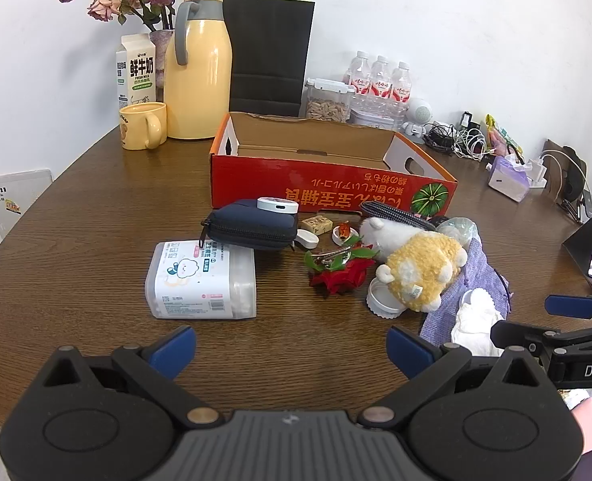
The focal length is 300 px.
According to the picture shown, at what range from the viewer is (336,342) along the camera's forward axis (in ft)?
0.75

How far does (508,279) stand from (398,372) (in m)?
0.25

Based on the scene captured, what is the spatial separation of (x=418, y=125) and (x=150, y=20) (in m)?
0.78

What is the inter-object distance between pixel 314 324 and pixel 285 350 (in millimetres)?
36

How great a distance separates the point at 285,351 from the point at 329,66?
2.515 feet

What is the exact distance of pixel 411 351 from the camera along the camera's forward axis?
0.355 feet

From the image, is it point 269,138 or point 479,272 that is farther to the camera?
point 269,138

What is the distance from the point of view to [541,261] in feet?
1.26

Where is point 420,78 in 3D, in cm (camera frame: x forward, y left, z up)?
(75.9, -37.6, 49.4)

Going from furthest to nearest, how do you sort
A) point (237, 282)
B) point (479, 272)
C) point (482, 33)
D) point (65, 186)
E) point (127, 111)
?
point (482, 33)
point (127, 111)
point (65, 186)
point (479, 272)
point (237, 282)

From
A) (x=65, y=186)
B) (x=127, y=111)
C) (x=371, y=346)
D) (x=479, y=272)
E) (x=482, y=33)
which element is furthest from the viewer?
(x=482, y=33)

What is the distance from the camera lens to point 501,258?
0.37 metres

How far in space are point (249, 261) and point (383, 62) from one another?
75.6 cm

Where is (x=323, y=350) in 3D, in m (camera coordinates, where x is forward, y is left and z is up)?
(0.223, -0.021, -0.085)

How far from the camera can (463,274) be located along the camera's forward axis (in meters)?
0.26

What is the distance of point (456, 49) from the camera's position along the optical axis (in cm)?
69.6

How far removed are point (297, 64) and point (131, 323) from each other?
641 mm

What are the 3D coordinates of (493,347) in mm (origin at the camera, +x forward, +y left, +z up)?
(208, -173, -90)

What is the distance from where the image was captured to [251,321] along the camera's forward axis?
0.773 ft

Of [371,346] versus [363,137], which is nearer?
[371,346]

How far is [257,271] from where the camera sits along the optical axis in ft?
0.93

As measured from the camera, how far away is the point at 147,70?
52.9 centimetres

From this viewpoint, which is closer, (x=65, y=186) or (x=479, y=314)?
(x=479, y=314)
